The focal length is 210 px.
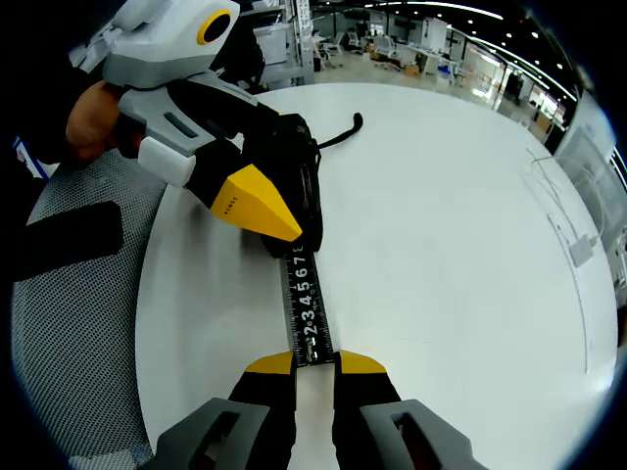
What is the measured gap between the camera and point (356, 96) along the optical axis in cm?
31.2

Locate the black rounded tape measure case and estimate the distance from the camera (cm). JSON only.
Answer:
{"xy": [291, 174], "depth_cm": 12.9}

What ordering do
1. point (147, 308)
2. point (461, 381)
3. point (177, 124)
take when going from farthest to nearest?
point (147, 308), point (461, 381), point (177, 124)

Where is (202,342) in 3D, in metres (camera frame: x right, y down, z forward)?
(-0.089, 0.073, 0.134)

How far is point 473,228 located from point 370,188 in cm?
11.5

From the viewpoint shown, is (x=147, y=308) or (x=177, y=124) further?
(x=147, y=308)

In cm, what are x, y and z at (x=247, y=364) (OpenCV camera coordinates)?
(-4.9, 8.2, 12.6)

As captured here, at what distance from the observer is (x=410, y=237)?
16.4 cm

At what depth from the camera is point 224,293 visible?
0.153 m

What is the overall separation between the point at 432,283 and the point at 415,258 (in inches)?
0.96

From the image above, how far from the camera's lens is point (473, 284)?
14.0cm

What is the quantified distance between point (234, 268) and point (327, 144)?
6.85 inches

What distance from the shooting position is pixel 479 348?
0.115 m

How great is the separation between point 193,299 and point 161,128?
134 mm

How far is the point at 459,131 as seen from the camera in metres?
0.253

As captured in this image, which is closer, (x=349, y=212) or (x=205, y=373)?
(x=205, y=373)

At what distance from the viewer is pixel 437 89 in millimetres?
2023

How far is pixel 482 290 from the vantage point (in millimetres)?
136
